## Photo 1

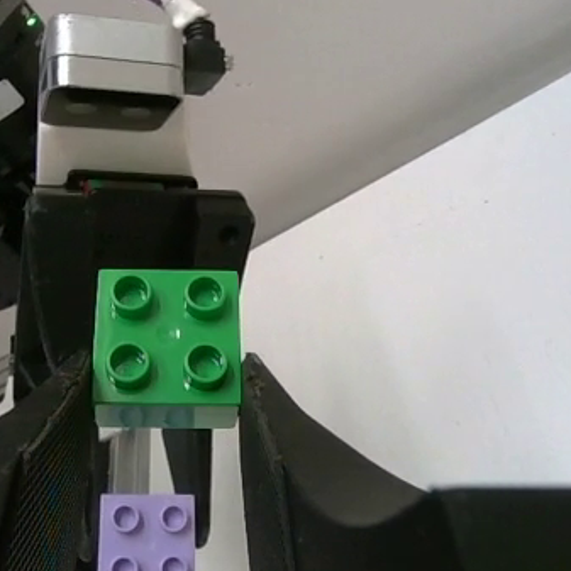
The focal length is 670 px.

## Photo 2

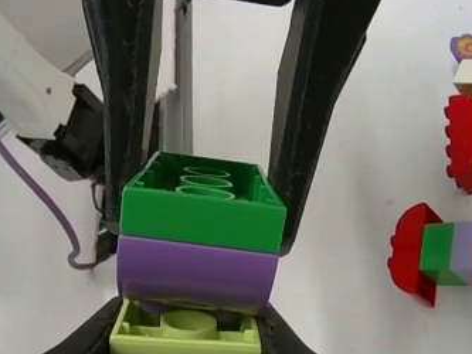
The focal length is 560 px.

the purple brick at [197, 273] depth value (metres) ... 0.11
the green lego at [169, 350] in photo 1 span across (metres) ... 0.03
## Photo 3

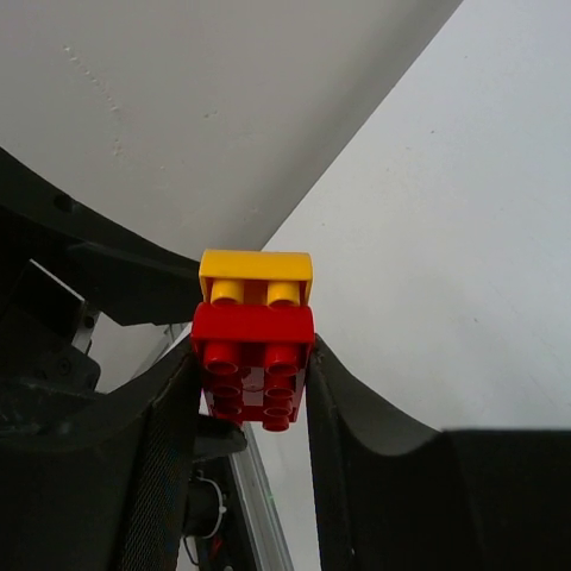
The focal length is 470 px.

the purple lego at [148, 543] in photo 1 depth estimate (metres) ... 0.22
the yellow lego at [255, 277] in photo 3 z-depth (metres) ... 0.13
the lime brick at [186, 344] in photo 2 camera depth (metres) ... 0.11
